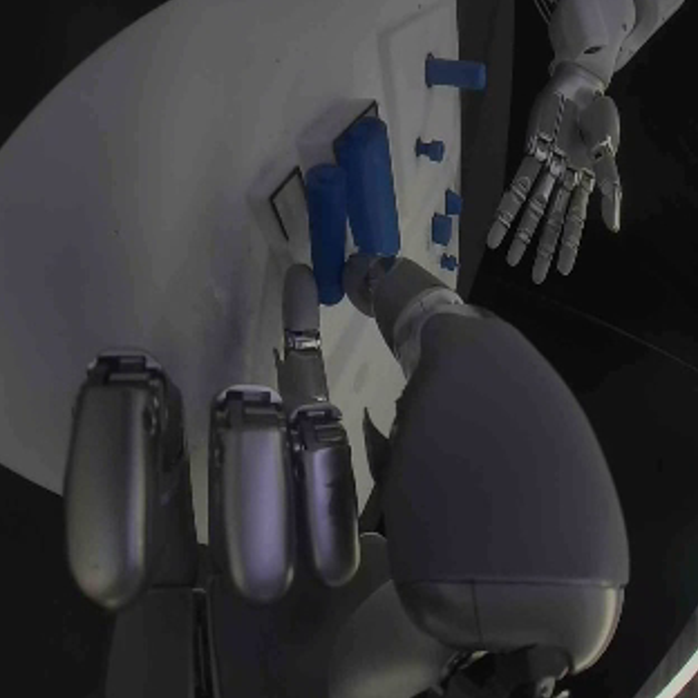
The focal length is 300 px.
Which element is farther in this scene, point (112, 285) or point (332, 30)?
point (332, 30)

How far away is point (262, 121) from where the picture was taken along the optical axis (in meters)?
0.117

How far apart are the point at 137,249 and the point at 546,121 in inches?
14.91

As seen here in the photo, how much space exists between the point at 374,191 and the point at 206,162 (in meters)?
0.077

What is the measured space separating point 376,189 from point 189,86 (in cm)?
9.1

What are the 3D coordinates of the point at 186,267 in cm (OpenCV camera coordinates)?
(-6.7, -2.8, 11.4)

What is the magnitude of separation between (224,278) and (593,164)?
0.338 m

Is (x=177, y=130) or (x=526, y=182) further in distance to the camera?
(x=526, y=182)

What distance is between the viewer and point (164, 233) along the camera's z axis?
0.336 feet

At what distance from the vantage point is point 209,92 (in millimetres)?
97

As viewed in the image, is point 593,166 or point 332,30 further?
point 593,166

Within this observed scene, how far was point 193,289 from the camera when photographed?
0.118 meters

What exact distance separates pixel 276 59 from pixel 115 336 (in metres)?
0.116

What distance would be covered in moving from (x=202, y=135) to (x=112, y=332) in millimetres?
70

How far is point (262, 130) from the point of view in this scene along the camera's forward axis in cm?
11.9

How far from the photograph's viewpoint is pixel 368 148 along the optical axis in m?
0.127

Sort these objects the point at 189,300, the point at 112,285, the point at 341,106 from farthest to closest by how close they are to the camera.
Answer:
the point at 341,106 > the point at 189,300 > the point at 112,285

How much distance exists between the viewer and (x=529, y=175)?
270 millimetres

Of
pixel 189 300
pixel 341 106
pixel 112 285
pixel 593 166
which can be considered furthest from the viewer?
pixel 593 166

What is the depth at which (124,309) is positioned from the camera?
95 millimetres

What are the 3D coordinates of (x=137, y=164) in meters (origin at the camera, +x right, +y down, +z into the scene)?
(-0.076, -0.054, 0.086)

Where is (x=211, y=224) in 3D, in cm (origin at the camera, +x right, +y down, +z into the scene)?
(-5.8, -4.2, 11.7)

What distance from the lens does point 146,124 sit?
0.083 m
